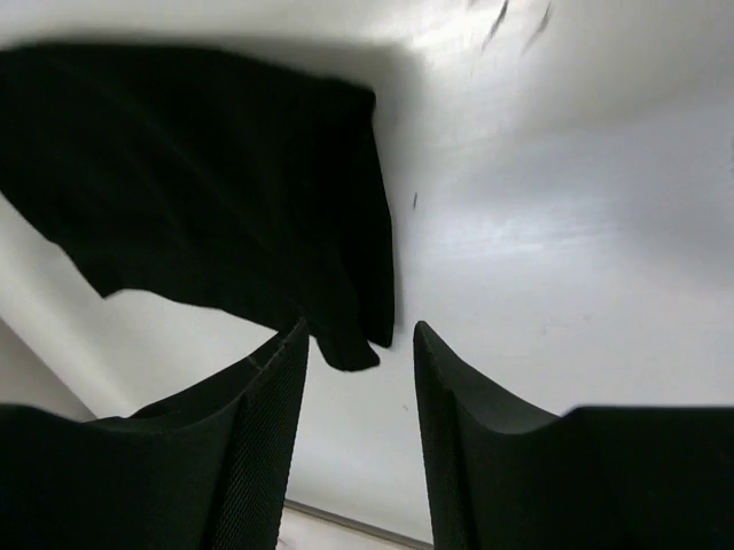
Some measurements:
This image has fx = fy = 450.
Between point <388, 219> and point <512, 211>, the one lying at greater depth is point <388, 219>.
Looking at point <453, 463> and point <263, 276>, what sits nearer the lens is point <453, 463>.
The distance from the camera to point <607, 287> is 18 cm.
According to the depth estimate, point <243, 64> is 20 cm from the camera.
